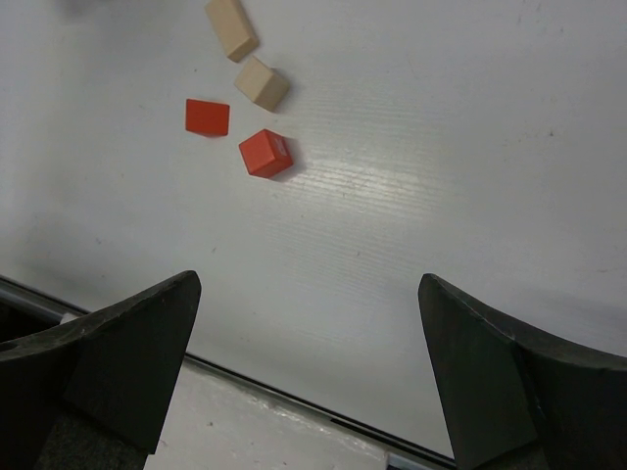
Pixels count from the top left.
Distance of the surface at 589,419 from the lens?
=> ~5.6 cm
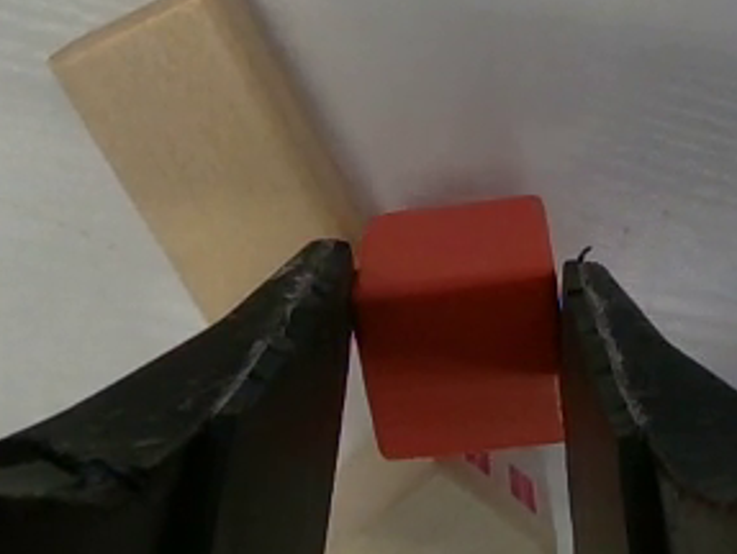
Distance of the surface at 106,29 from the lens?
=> ~15.9 cm
